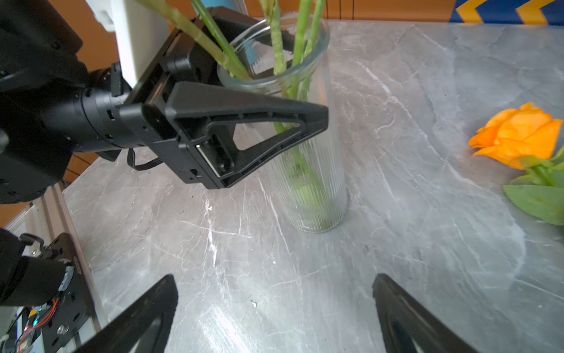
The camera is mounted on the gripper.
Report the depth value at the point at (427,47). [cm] 35.5
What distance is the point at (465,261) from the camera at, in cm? 19.7
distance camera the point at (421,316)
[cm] 6.6
